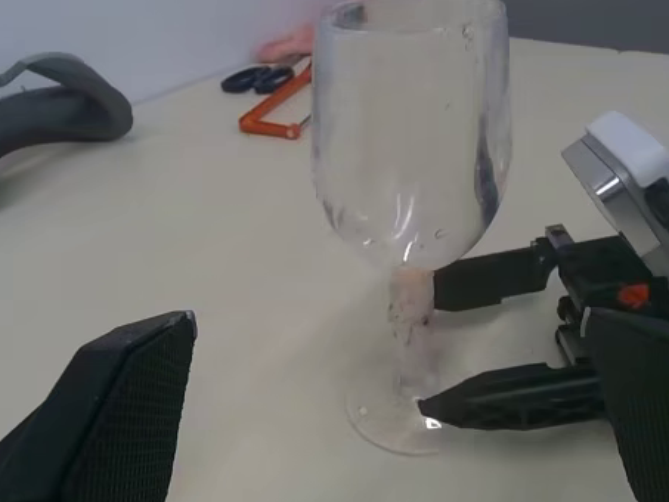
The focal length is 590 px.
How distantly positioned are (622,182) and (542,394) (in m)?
0.081

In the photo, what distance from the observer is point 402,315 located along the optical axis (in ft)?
0.778

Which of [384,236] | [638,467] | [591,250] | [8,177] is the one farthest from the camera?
[8,177]

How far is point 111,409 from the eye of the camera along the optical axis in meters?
0.067

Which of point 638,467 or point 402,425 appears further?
point 402,425

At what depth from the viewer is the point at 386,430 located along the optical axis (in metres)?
0.253

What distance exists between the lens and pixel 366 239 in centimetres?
19.4

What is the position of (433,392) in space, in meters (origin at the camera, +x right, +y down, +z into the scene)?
(0.046, 0.066, 0.268)

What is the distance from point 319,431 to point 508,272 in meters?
0.121

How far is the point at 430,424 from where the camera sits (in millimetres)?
253

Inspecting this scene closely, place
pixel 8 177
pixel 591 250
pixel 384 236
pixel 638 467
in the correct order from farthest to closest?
1. pixel 8 177
2. pixel 591 250
3. pixel 384 236
4. pixel 638 467

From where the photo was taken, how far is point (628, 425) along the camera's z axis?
8.7 centimetres

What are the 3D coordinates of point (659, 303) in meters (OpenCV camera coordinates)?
(0.130, 0.021, 0.228)

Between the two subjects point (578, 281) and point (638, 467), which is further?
point (578, 281)

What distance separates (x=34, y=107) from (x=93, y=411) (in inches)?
20.39

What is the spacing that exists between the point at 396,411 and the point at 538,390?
0.234 feet

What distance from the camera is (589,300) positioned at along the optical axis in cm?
23.9

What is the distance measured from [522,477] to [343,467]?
73 mm

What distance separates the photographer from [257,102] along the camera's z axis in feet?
2.011

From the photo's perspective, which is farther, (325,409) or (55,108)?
(55,108)

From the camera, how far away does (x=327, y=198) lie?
196 mm

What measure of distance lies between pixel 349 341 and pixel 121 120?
363 millimetres

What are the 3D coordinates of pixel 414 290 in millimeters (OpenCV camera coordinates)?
(30, 15, 223)
